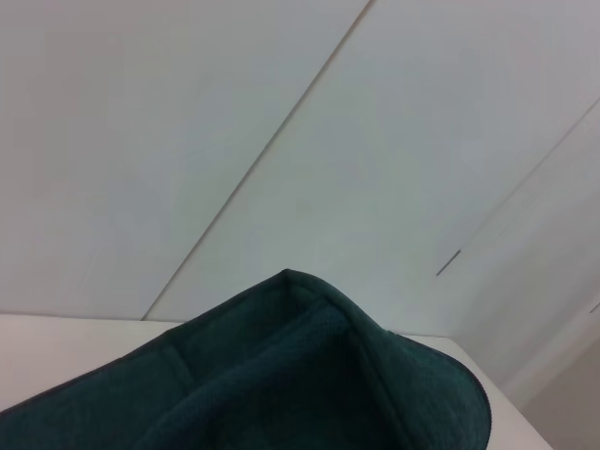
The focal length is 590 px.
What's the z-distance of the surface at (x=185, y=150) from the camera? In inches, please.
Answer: About 14.8 in.
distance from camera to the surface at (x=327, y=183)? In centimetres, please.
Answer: About 48.0 cm.
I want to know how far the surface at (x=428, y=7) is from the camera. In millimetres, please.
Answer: About 408 mm.
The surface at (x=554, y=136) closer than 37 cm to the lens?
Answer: No.
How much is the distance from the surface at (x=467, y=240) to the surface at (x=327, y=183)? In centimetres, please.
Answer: About 29.0 cm.
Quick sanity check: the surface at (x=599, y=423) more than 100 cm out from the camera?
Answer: Yes.
